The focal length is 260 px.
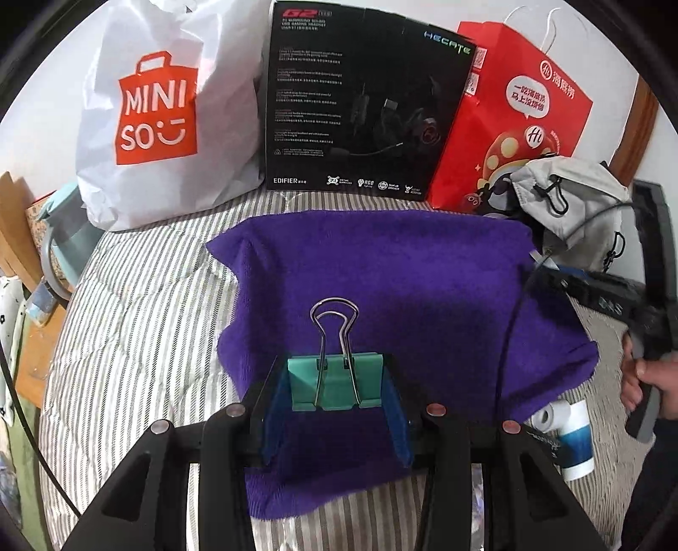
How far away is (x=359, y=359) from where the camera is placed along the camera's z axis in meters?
0.107

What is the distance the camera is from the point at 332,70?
18.5 cm

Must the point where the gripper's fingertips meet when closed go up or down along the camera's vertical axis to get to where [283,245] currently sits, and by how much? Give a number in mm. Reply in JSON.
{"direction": "up", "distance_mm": 76}

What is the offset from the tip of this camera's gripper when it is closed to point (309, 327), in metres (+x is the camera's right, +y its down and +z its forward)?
(-0.019, -0.009, 0.064)

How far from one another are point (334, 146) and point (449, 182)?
0.154 metres

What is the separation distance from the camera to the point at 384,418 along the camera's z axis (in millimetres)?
161

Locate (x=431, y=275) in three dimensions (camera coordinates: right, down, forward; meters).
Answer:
(0.093, -0.018, 0.241)

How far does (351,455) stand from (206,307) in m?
0.161

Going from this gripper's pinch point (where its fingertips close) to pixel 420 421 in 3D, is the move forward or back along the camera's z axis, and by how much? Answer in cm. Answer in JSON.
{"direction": "back", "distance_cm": 6.3}

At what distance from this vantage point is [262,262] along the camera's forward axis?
20.0cm

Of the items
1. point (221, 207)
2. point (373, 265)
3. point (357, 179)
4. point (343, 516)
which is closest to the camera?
point (343, 516)

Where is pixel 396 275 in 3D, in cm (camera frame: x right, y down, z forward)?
(5.6, -1.7, 23.5)

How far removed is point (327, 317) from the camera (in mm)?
201

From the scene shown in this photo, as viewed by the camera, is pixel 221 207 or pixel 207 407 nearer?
pixel 207 407

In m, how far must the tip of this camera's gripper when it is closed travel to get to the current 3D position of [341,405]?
0.027

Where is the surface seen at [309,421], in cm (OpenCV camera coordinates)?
(-1.7, 8.2, 15.4)

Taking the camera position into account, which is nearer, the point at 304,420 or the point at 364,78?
the point at 304,420

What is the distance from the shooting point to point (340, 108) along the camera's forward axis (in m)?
0.222

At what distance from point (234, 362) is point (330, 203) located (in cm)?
22.3

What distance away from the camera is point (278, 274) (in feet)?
0.688

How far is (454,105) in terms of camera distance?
0.213 metres

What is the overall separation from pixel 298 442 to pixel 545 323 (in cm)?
28.1

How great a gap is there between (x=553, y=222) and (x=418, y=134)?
0.195 metres

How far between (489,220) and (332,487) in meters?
0.313

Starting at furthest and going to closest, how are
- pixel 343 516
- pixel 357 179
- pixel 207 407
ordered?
pixel 357 179 → pixel 207 407 → pixel 343 516

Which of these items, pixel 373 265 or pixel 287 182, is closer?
pixel 373 265

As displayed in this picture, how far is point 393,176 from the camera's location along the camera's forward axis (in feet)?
0.969
